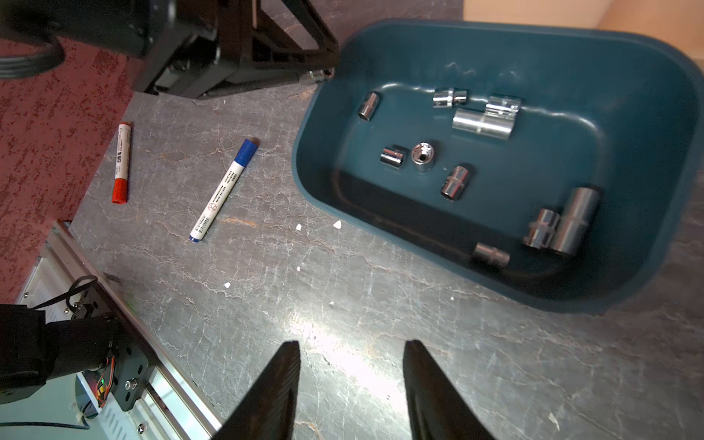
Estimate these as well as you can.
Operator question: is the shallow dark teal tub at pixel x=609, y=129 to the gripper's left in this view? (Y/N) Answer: N
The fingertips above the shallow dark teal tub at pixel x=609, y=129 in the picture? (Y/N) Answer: N
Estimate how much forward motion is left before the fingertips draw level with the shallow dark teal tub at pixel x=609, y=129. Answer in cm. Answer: 13.4 cm
